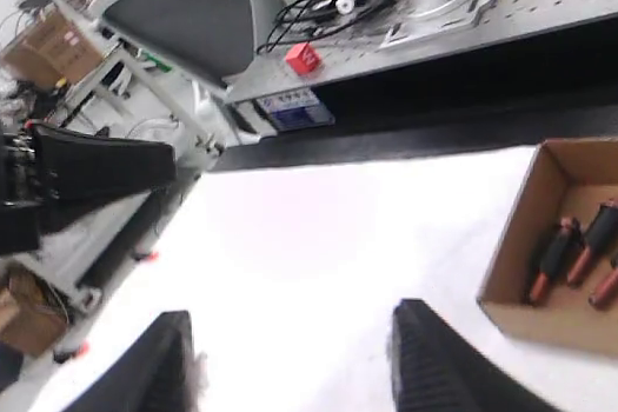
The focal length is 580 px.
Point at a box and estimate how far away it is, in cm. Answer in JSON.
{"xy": [563, 324], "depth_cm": 35.1}
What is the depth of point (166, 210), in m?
2.633
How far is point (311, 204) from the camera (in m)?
0.664
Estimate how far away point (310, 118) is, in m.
0.822
